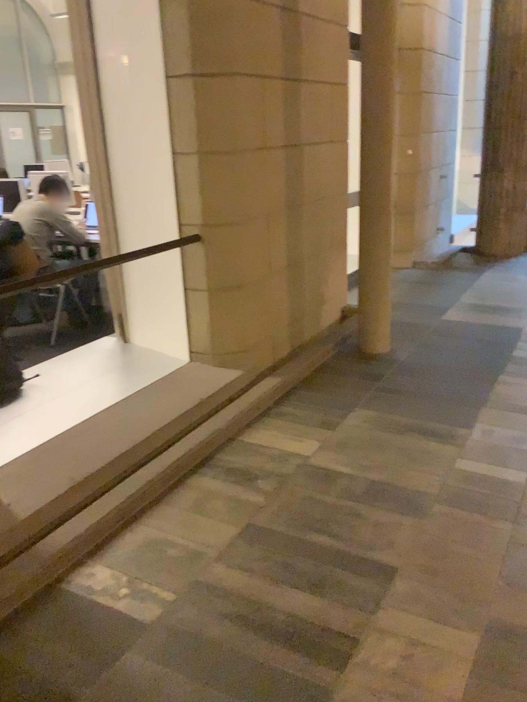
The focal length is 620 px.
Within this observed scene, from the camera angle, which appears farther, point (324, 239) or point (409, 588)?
point (324, 239)

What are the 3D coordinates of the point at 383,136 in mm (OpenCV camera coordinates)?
(759, -1356, 3911)

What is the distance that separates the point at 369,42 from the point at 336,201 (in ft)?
3.68

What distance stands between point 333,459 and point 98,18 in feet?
9.41

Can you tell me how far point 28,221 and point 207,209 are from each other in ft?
6.07

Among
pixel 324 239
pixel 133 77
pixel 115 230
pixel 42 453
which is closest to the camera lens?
pixel 42 453

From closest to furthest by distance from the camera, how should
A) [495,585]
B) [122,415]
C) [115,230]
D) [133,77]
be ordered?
[495,585] → [122,415] → [133,77] → [115,230]

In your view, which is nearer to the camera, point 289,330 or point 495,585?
point 495,585

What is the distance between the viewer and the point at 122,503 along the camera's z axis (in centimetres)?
248

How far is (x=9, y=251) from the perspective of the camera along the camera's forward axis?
443cm

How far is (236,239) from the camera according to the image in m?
3.65

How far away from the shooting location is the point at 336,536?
93.0 inches

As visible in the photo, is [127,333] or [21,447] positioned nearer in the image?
[21,447]

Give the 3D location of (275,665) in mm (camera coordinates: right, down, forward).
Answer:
(32, 893, 1797)

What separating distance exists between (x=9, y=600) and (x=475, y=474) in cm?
189

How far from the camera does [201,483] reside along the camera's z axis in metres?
2.75

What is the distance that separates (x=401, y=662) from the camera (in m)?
1.79

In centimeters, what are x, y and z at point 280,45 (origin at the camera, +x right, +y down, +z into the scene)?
(10, -183, 369)

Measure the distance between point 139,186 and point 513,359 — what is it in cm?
260

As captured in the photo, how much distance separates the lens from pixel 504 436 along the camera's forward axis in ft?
9.96

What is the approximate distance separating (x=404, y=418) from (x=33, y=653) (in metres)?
2.07

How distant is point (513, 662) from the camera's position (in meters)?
1.79

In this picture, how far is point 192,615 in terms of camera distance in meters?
1.99
